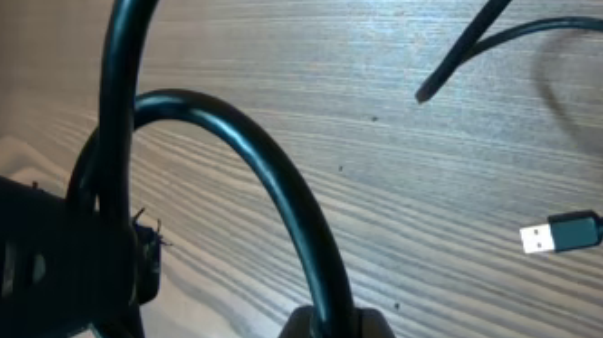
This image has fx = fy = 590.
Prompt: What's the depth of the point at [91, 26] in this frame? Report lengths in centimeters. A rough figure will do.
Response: 58 cm.

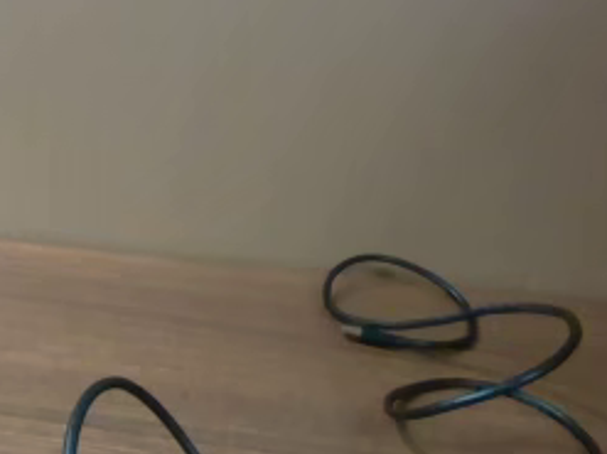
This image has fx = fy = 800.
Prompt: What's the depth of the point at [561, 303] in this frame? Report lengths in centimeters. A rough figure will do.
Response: 66 cm.

